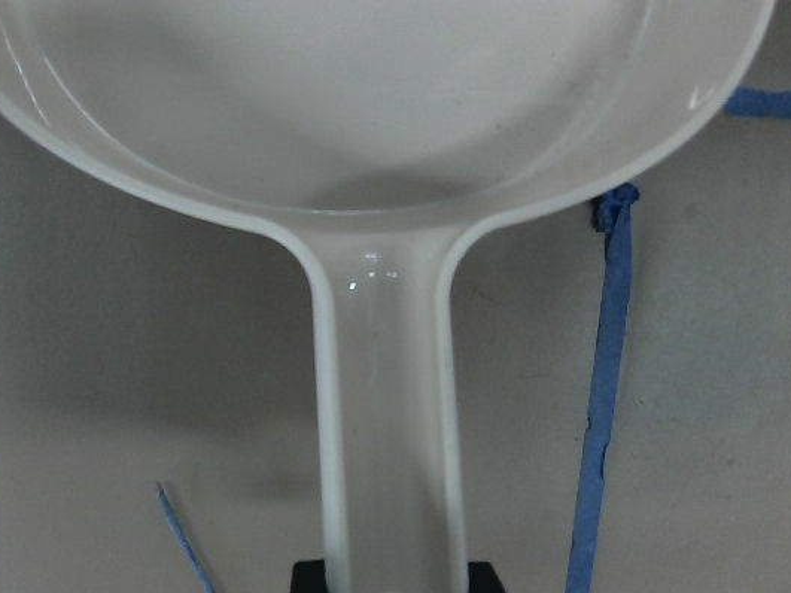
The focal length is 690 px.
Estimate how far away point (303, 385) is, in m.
0.255
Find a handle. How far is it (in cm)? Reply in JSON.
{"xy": [396, 562], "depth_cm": 15.4}
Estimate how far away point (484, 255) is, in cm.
24.7
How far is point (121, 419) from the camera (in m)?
0.255
